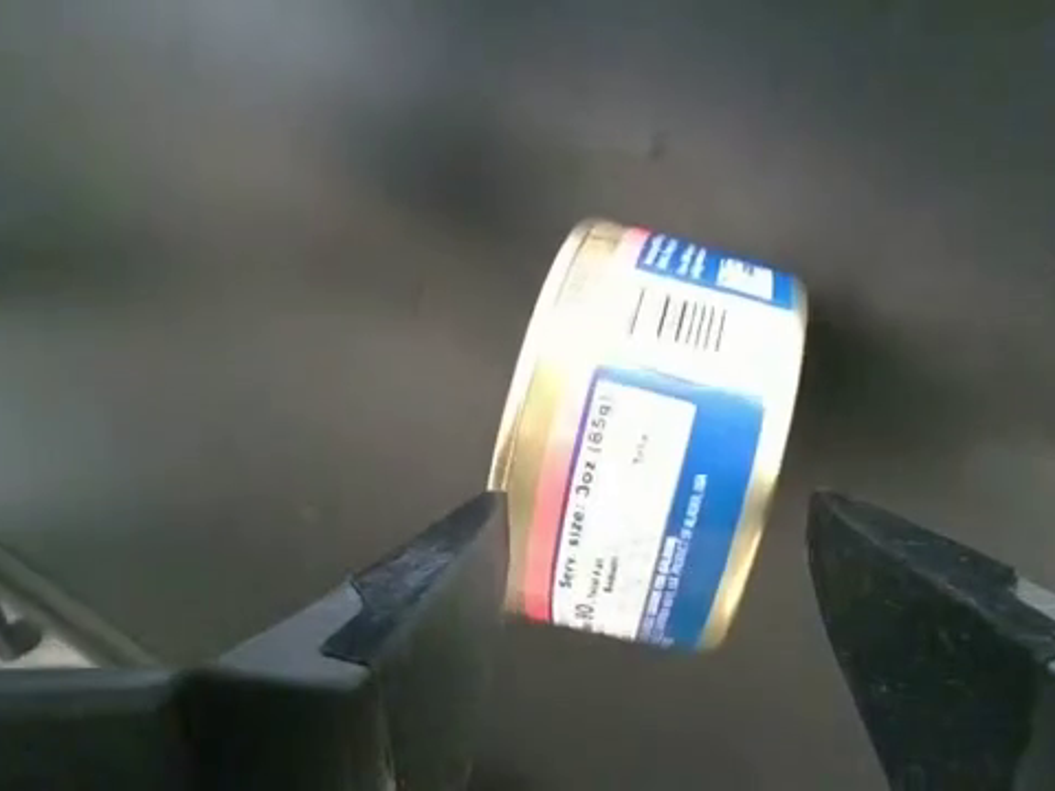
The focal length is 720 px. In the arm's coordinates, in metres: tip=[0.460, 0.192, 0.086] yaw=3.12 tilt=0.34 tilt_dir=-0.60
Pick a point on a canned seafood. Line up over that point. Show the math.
Canned seafood: pixel (649, 440)
Where the gripper would land: (672, 507)
Error right in the picture ≈ -0.004 m
Error up in the picture ≈ 0.011 m
Picture right, in the arm's axes = (cos(yaw), sin(yaw)) = (cos(3.12), sin(3.12)) = (-1.000, 0.022)
Picture up, in the arm's axes = (-sin(yaw), cos(yaw)) = (-0.022, -1.000)
Move = error right × picture right + error up × picture up = -0.004 × (-1.000, 0.022) + 0.011 × (-0.022, -1.000) = (0.004, -0.011) m
Target = tip + move = (0.460, 0.192) + (0.004, -0.011) = (0.464, 0.181) m
Length of the move = √(0.004² + (-0.011)²) = 0.012 m
Lined up already (within 0.02 m)? 0.012 < 0.02, so yes
